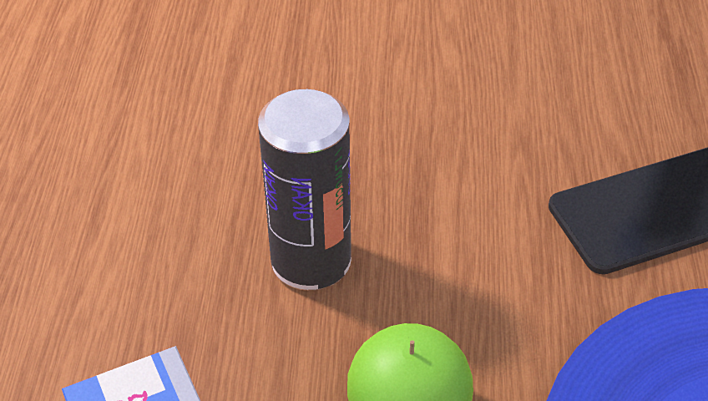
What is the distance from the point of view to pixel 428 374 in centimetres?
62.9

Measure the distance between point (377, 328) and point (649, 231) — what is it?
197mm

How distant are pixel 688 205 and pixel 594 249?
0.263 ft

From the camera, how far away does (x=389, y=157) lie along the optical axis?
83.2 cm

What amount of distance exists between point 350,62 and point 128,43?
179 millimetres

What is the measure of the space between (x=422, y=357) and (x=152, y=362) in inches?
5.82

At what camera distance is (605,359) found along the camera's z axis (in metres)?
0.696

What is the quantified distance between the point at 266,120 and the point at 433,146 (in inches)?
8.10

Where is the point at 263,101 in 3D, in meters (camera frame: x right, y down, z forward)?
(-0.069, -0.075, 0.873)

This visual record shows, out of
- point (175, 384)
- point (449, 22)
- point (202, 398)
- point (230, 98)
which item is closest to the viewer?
point (175, 384)

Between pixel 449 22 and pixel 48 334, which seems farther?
pixel 449 22

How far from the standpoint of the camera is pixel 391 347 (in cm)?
64.0

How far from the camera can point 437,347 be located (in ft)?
2.103

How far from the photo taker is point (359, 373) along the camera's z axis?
642 mm

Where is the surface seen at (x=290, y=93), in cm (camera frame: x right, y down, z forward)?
(-3.8, -6.3, 67.9)

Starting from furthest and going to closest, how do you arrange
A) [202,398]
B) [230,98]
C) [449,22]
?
[449,22] → [230,98] → [202,398]

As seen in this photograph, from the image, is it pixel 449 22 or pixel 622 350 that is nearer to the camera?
pixel 622 350

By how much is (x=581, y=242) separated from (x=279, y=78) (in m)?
0.272

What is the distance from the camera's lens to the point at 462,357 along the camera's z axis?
25.64 inches

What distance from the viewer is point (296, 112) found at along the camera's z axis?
2.193ft

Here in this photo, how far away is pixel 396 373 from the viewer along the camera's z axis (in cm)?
62.9

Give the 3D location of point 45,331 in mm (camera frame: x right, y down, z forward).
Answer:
(-195, 83, 729)
